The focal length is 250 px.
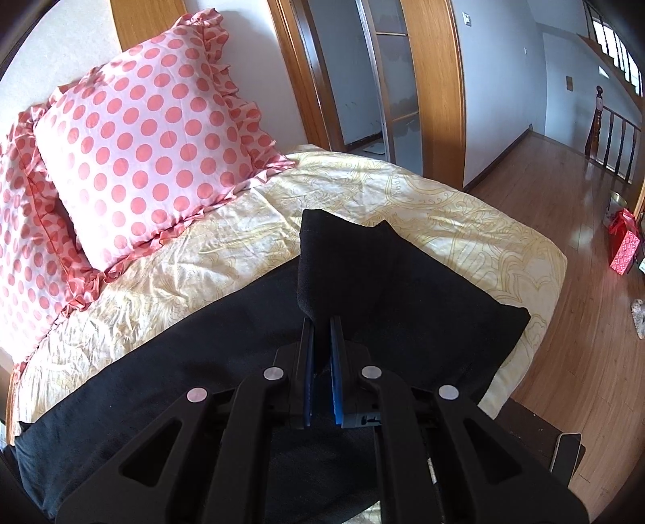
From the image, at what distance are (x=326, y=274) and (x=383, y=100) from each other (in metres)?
1.277

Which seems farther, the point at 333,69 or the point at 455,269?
the point at 333,69

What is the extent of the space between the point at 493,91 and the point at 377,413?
2.124 metres

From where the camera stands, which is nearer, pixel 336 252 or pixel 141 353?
pixel 336 252

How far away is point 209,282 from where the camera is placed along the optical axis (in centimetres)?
25.1

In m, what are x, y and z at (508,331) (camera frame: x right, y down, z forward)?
(0.135, 0.050, 0.137)

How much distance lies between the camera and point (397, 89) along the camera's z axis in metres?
1.068

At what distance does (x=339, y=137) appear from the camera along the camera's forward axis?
89.20 inches

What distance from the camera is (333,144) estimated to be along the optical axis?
232.2 cm

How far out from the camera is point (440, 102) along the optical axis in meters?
1.062

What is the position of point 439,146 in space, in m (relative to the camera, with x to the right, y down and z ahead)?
(0.711, -0.702, 1.270)

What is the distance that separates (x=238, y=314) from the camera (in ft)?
0.659

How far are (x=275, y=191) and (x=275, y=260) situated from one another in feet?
0.516

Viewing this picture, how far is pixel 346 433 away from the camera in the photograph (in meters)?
0.125

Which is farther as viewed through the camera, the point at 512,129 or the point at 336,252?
the point at 512,129

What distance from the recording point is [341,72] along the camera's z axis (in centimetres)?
186.8

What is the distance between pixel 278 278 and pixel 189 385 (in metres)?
0.122

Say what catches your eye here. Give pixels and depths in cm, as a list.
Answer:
- pillow (141,133): 26.9 cm
- pants (343,262): 14.8 cm
- pale yellow bedspread (444,202): 26.3 cm
